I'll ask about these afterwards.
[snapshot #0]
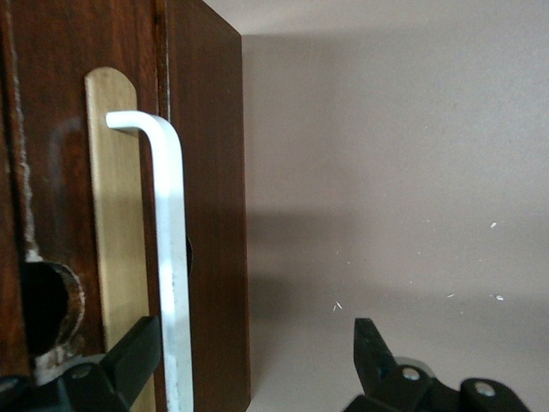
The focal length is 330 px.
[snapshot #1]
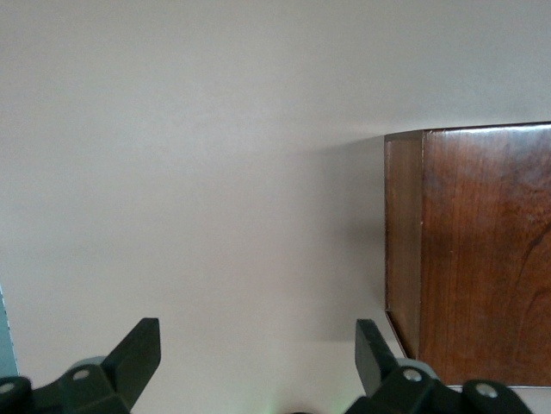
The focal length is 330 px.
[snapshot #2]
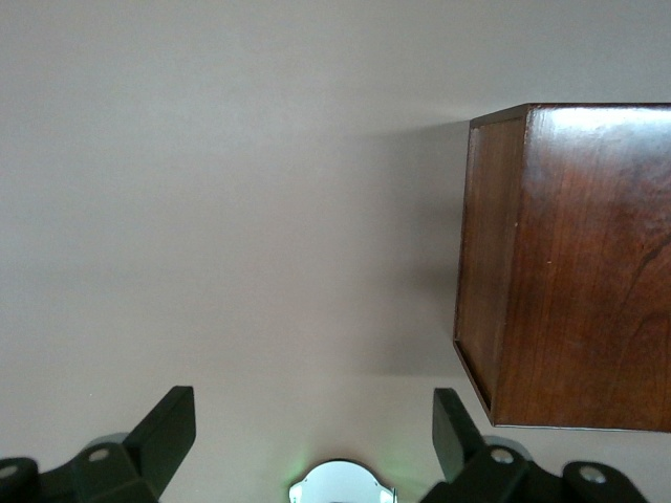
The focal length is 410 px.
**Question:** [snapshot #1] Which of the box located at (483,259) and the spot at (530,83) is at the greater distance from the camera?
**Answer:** The spot at (530,83).

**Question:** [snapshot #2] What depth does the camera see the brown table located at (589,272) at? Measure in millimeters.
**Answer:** 406 millimetres.

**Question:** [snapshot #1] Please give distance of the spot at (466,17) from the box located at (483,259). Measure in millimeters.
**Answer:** 411 millimetres.

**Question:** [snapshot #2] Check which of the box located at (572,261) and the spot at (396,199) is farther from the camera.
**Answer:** The spot at (396,199).

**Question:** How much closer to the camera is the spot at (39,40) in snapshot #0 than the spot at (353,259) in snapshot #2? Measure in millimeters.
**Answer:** 508 millimetres.

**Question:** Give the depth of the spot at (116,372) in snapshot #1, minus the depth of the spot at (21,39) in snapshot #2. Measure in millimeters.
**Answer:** -467 millimetres.

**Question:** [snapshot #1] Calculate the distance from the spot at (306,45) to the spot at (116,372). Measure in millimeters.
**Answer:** 593 millimetres.

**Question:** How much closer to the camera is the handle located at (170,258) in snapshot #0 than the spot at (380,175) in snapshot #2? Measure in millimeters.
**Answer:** 451 millimetres.

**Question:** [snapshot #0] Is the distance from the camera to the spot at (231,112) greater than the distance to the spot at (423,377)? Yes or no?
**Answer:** Yes.

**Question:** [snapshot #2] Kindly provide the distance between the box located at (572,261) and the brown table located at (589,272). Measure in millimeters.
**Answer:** 22 millimetres.

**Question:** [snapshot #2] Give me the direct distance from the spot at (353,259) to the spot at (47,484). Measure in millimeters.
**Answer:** 543 millimetres.

